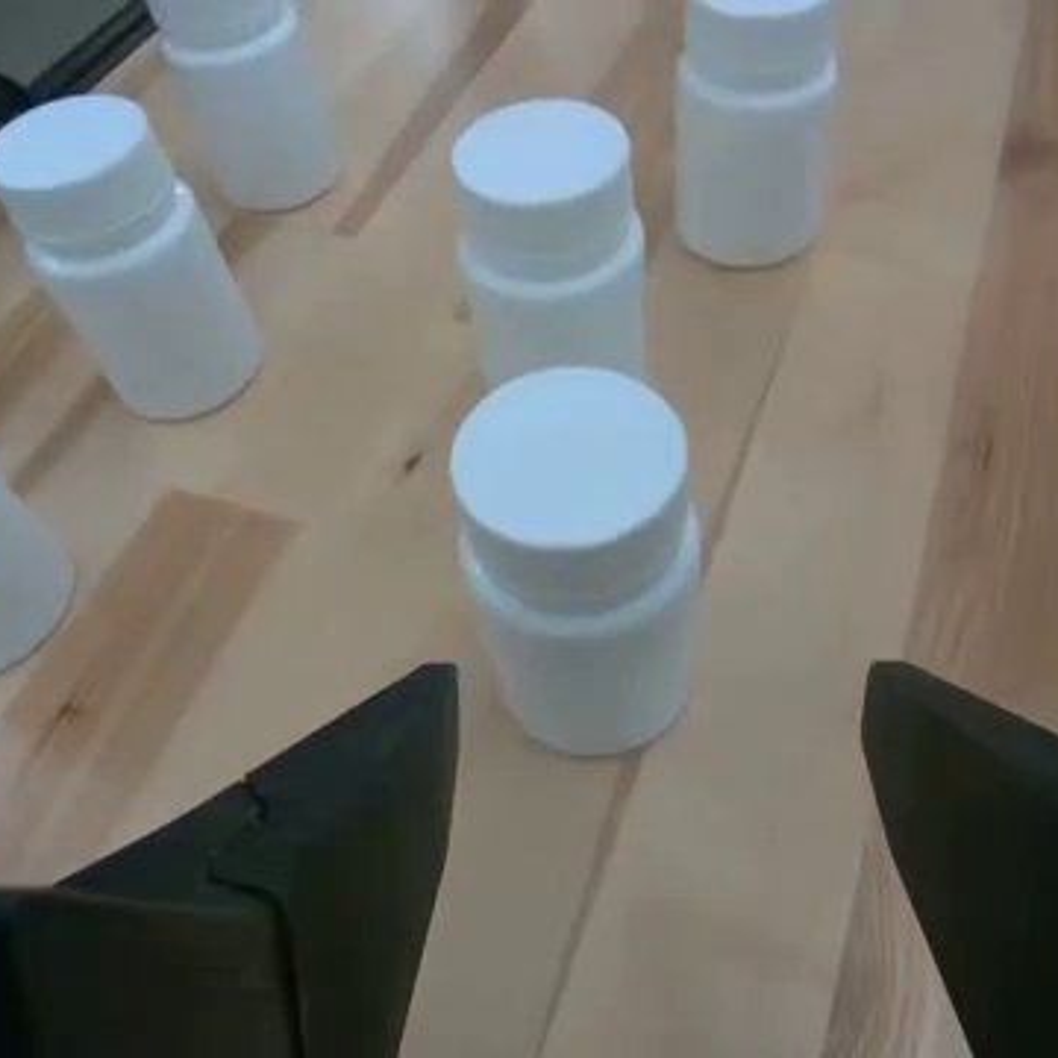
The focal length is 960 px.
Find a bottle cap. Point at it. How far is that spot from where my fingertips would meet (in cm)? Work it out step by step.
Where the fingertips would meet: pixel (664, 698), depth ≈ 10.9 cm
Bottle cap: pixel (77, 166), depth ≈ 19.8 cm
Forward = object depth - fingertip depth = 19.8 - 10.9 = 8.9 cm
Right of the fingertips ≈ -11.3 cm
Down from the fingertips ≈ -9.6 cm
Distance = √(forward² + right² + down²) = √(8.9² + (-11.3)² + (-9.6)²) = 17.3 cm
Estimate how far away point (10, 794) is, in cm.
19.3
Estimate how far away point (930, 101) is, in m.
0.308
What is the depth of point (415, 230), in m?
0.289
